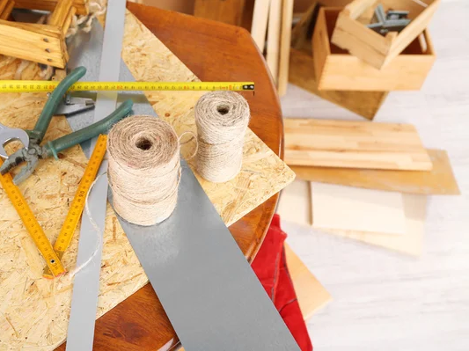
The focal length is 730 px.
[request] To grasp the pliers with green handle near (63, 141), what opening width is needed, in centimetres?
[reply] 5.9 centimetres
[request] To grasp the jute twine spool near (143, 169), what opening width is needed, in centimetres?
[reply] 8.3 centimetres
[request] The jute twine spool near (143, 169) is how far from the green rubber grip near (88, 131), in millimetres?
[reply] 171 millimetres
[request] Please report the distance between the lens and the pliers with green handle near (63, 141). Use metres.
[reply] 0.946 metres
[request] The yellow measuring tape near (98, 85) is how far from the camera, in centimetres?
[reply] 100.8 centimetres
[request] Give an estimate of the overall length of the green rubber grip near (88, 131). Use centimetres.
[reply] 13.7 centimetres
